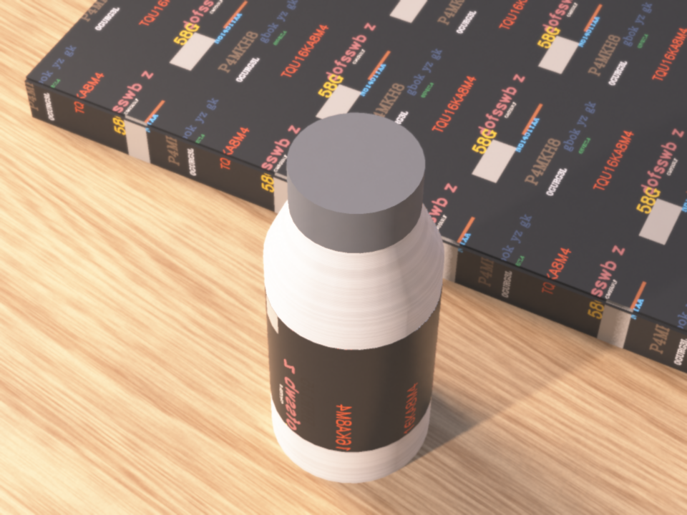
What's the depth to the bottle located at column 353, row 300?
0.329 m
Looking at this photo, what's the depth of the surface at column 372, row 337?
0.336 m
What distance is the surface at column 59, row 58 from the camera at?
0.461 m
Ranking the surface at column 404, row 259 and the surface at column 541, row 212 by distance from the camera, which comes out farther?
the surface at column 541, row 212
what is distance of the surface at column 257, row 339 to the camera
0.413 m
Find the depth of the surface at column 364, row 302.
0.329 m
